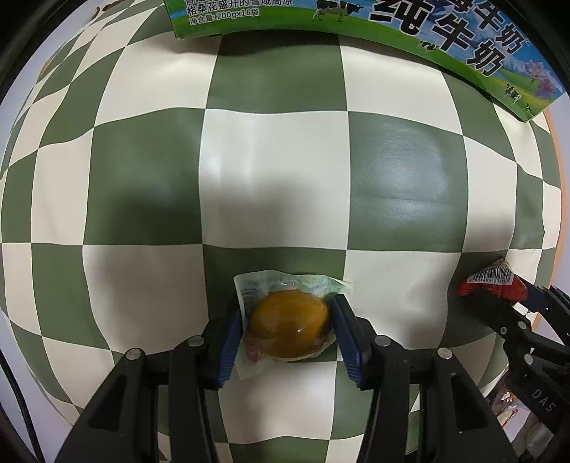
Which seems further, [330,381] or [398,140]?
[330,381]

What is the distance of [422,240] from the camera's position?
105 mm

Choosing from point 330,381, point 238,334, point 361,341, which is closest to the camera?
point 361,341

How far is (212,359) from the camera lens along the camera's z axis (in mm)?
66

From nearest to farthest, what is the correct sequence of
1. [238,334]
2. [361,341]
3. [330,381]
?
[361,341] < [238,334] < [330,381]

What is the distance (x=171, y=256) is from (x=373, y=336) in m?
0.11

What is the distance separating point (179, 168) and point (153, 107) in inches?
1.90

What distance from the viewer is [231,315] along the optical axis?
93 mm

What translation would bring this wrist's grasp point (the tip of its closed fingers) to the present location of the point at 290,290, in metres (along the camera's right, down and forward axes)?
(0.003, -0.011, -0.021)

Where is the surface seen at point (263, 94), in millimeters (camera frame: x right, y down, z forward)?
(-13, -81, 101)

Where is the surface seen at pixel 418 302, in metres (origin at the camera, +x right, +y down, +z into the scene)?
(0.080, 0.036, 0.111)

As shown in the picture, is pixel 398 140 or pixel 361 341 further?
pixel 398 140

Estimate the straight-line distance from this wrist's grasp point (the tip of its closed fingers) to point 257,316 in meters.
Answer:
0.03

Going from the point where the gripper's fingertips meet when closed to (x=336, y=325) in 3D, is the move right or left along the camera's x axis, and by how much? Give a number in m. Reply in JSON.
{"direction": "right", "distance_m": 0.024}

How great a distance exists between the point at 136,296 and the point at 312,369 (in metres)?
0.12

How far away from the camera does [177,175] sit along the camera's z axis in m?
0.10

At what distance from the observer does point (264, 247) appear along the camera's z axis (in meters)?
0.11

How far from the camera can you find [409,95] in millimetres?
96

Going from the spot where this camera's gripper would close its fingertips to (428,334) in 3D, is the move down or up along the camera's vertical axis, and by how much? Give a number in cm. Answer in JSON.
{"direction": "down", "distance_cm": 2.6}

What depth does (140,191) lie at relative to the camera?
9.7cm

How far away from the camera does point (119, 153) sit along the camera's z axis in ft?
0.30

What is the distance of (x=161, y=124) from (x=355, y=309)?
15.1 cm

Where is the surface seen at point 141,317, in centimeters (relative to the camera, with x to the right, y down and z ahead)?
(-8.8, 4.6, 10.7)

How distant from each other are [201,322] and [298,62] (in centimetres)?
16.5

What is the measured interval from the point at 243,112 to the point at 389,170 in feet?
0.27

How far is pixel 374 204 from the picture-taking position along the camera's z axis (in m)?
0.10

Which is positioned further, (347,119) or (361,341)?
(347,119)
